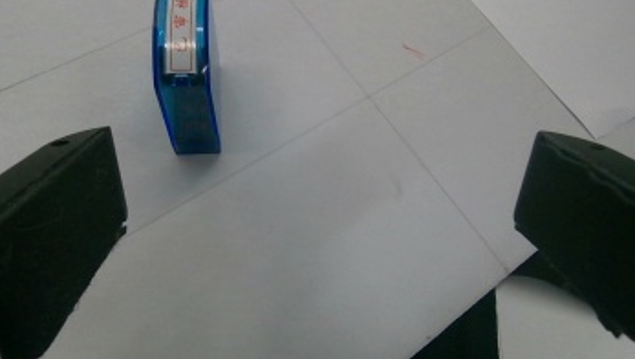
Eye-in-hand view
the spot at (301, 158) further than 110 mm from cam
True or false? True.
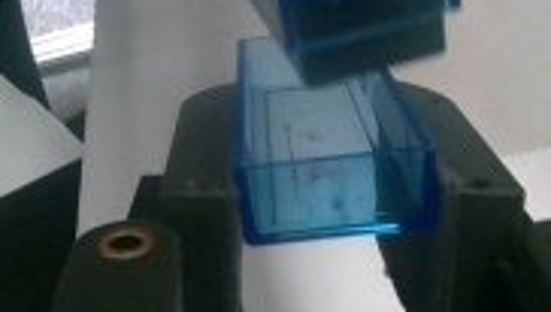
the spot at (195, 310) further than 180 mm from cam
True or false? False.
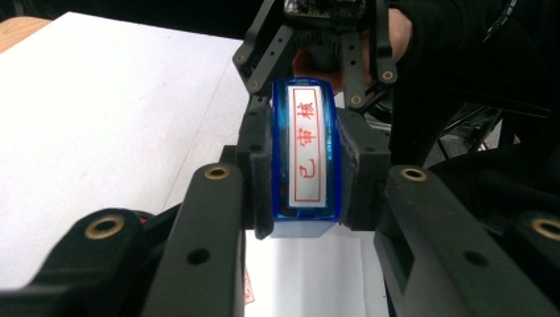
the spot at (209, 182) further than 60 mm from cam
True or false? True.
